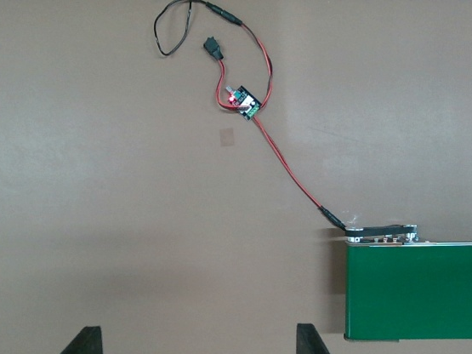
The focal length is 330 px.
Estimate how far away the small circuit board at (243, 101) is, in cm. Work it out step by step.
Physical size ≈ 6.4 cm
Opposite edges: (229, 87), (255, 113)
Apparent size = √((255 − 229)² + (113 − 87)²) = 37 px
Depth = focal length × physical size / apparent size = 330 × 6.4 / 37 = 57.1 cm
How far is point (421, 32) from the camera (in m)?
0.537
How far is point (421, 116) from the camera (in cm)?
54.8
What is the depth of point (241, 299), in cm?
58.5
